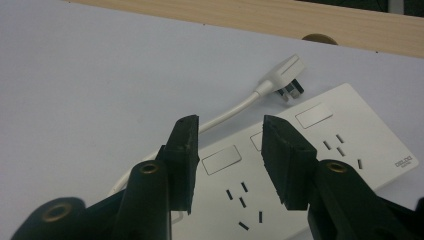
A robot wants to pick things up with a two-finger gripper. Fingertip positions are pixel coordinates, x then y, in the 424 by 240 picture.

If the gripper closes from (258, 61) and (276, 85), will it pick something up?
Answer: No

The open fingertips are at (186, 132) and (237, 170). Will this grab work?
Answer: No

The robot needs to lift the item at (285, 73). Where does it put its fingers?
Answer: [[241, 90], [260, 118]]

